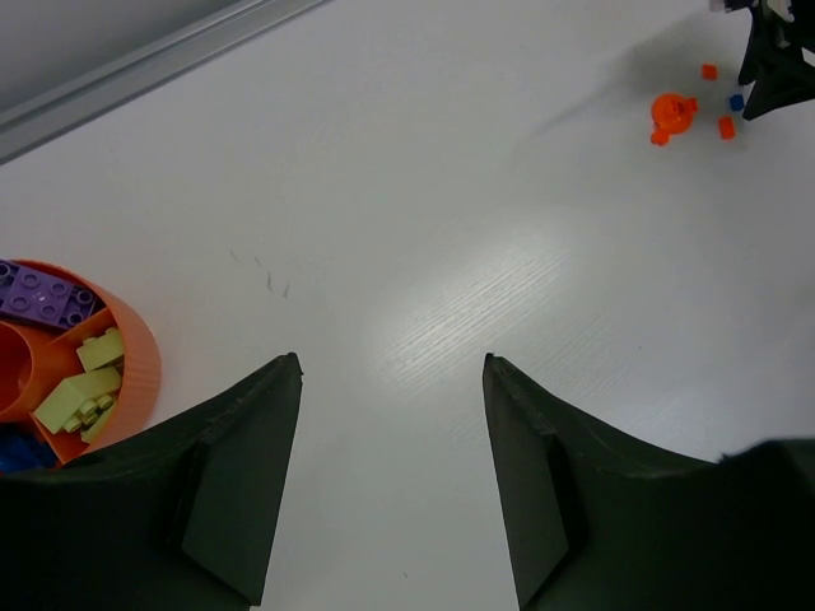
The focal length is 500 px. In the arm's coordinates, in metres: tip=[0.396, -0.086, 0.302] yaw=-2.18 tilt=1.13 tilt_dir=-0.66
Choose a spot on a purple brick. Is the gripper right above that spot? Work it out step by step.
Purple brick: pixel (41, 298)
Going straight down, the gripper lands at: (366, 414)
Offset right in the picture ≈ -0.217 m
Offset up in the picture ≈ 0.069 m
Picture right, in the arm's axes = (cos(yaw), sin(yaw)) = (cos(-2.18), sin(-2.18)) = (-0.572, -0.820)
Picture up, in the arm's axes = (-sin(yaw), cos(yaw)) = (0.820, -0.572)
Move = offset right · picture right + offset up · picture up = -0.217 · (-0.572, -0.820) + 0.069 · (0.820, -0.572) = (0.181, 0.138) m
Target = tip + move = (0.396, -0.086) + (0.181, 0.138) = (0.577, 0.052) m
Distance to move = √(0.181² + 0.138²) = 0.228 m
Lined up (within 0.02 m)? 0.228 ≥ 0.02, so no
